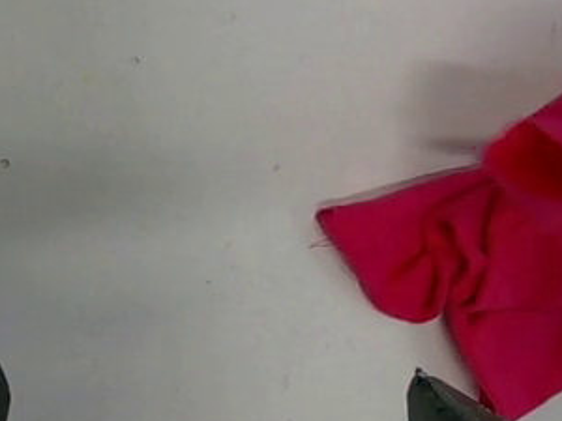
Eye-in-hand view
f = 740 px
1. Give the depth of the spot at pixel (79, 225) relative to the camera.
A) 125 mm B) 274 mm
B)
2. I want to know how far the spot at pixel (401, 401) is from the camera.
A) 414 mm B) 98 mm C) 202 mm D) 48 mm
A)
3. Could you figure out which of the spot at pixel (130, 378) and the spot at pixel (356, 94) is farther away?
A) the spot at pixel (356, 94) B) the spot at pixel (130, 378)
A)
4. I'm checking: the spot at pixel (456, 358) further than 230 mm from the camera?
A) Yes B) No
A)
5. Estimate the distance between the camera and the spot at pixel (334, 247).
A) 181 mm B) 363 mm
B)
6. Camera distance of the spot at pixel (141, 268)?
A) 293 mm B) 149 mm C) 410 mm D) 209 mm
A)
